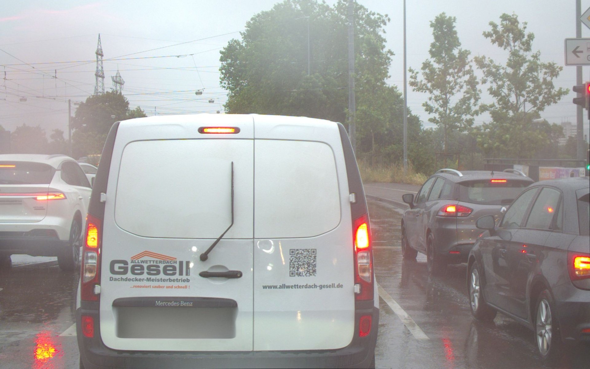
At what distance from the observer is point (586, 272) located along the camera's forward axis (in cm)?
736

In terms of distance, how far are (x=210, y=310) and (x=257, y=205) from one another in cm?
62

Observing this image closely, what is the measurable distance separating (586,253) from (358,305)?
7.59ft

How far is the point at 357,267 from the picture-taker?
19.1 feet

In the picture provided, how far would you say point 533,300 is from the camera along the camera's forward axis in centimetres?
733

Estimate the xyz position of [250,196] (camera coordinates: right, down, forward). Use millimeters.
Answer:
(-233, 84, 5769)

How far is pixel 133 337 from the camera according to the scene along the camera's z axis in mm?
5752

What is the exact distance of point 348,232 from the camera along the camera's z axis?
5.85 meters

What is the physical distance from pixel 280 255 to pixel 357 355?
683mm

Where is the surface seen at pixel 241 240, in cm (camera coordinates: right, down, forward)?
(-28, 32, 577)

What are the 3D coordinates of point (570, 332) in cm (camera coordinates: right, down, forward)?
(195, 106, 740)

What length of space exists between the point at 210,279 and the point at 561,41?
61.9 feet

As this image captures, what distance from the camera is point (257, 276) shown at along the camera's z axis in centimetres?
575

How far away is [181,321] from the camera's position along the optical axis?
18.8 feet

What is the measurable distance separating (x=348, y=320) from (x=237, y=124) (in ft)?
4.07

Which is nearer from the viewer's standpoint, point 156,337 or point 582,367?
point 156,337

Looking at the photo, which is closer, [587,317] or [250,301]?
[250,301]

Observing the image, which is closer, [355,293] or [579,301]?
[355,293]

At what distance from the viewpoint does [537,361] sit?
25.2 ft

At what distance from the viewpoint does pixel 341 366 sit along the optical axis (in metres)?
5.71

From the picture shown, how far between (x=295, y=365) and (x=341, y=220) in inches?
32.4
